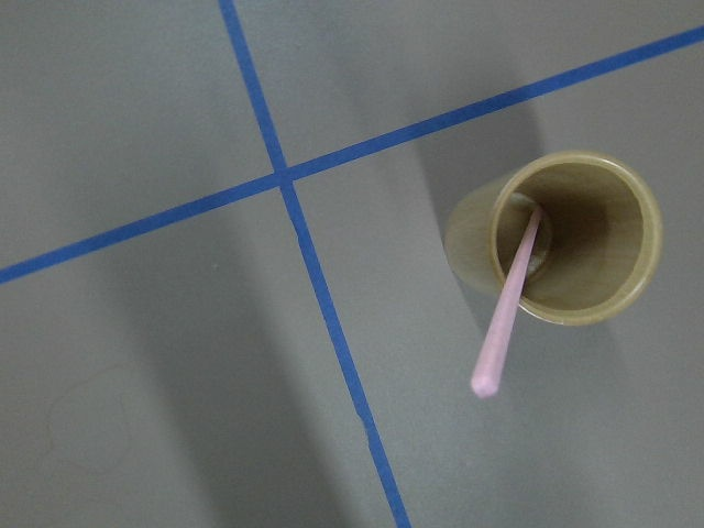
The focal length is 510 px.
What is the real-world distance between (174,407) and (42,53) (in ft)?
0.891

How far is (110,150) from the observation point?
1.195 feet

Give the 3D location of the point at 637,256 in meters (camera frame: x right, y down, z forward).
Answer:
(0.137, -0.003, 0.246)

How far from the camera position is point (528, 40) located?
1.174 ft

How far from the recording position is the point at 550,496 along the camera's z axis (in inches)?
14.87

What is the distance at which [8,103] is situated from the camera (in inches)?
14.27

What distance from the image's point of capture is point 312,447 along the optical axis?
0.377m

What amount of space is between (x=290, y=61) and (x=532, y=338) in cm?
26.4

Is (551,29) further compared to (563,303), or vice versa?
(551,29)

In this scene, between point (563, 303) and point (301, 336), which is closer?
point (563, 303)

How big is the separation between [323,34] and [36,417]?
1.150ft

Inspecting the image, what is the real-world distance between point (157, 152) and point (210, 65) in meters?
0.072

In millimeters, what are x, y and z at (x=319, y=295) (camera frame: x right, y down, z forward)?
(-25, 24, 370)

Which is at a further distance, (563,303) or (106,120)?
(106,120)

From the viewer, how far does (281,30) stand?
14.11 inches

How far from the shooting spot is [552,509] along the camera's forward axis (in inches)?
14.90

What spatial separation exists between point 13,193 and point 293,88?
216 mm

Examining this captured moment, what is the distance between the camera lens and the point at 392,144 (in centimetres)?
36.3

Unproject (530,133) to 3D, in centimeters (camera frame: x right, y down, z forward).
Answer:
(12.6, -9.2, 36.2)

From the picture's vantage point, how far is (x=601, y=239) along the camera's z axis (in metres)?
0.284

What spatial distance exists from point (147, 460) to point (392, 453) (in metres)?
0.182
